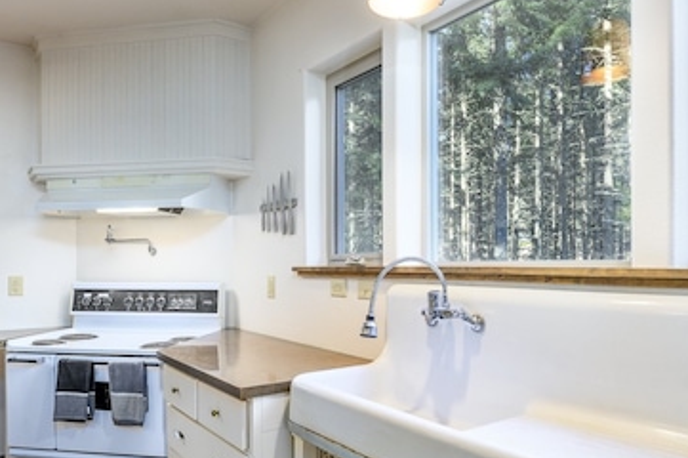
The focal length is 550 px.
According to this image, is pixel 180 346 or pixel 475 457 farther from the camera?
pixel 180 346

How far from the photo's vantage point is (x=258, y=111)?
9.52ft

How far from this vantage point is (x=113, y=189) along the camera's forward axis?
2791mm

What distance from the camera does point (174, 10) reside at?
2756mm

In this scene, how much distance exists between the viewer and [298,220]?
8.30ft

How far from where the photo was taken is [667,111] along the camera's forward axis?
1241mm

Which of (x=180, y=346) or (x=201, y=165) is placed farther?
(x=201, y=165)

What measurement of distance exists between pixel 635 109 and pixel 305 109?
58.9 inches

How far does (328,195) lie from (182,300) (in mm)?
1051

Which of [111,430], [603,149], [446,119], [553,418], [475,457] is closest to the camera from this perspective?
[475,457]

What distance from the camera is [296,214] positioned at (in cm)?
254

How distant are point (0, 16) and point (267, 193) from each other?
62.5 inches

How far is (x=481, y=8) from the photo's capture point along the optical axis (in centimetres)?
186

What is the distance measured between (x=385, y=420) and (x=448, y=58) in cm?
134

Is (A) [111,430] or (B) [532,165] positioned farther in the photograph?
(A) [111,430]

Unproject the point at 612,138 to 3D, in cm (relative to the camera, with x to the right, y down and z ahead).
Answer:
(70, -23, 147)

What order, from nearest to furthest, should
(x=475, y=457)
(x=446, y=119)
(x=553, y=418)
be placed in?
(x=475, y=457)
(x=553, y=418)
(x=446, y=119)

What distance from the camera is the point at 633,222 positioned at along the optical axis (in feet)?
4.22

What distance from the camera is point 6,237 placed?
2.99 m

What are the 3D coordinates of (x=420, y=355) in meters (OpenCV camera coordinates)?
(0.23, 0.39, 1.64)

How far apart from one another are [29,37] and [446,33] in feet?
7.67

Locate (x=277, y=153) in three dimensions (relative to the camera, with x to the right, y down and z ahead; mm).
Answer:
(-330, -362, 2704)

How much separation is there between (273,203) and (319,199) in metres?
0.31
